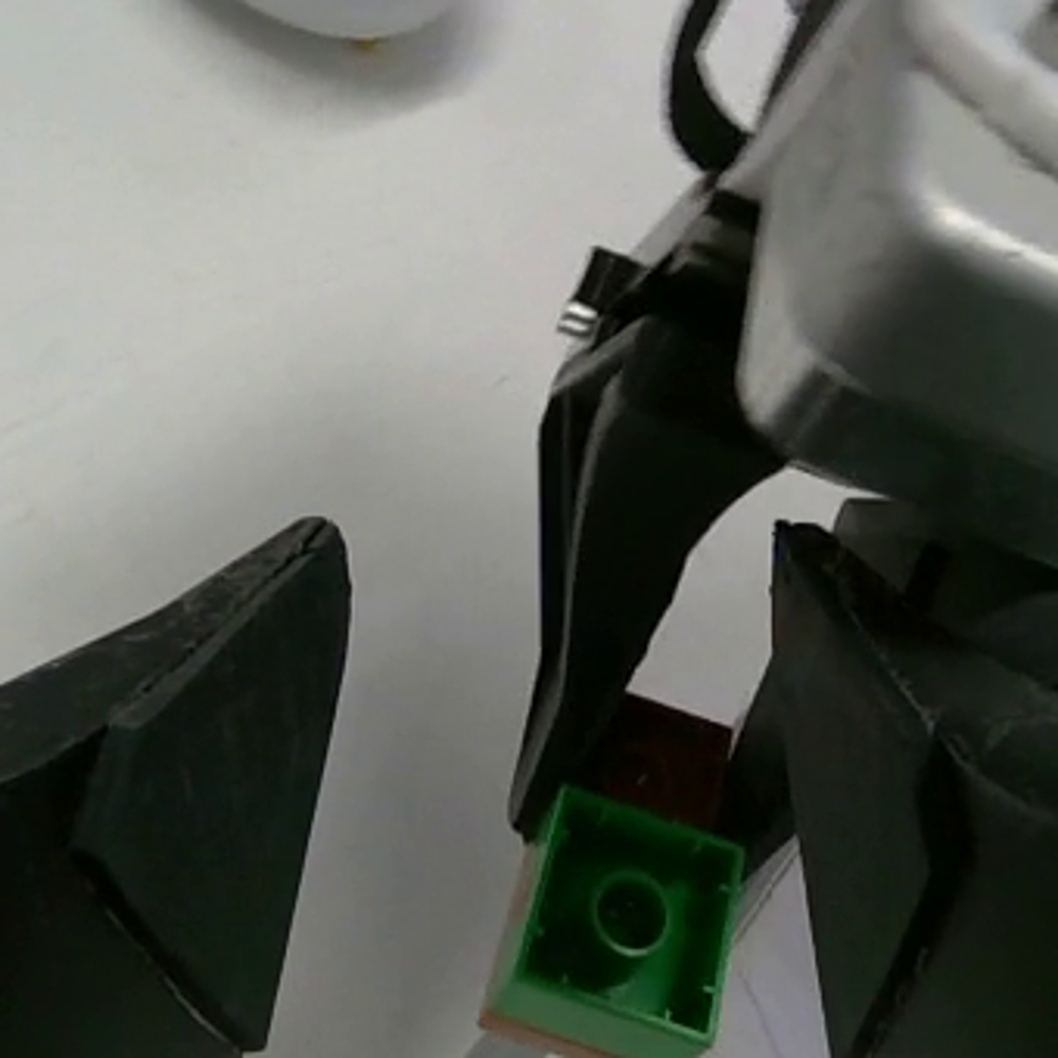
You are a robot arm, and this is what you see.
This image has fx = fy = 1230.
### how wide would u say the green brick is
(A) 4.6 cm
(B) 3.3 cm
(B) 3.3 cm

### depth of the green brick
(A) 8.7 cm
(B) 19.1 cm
(B) 19.1 cm

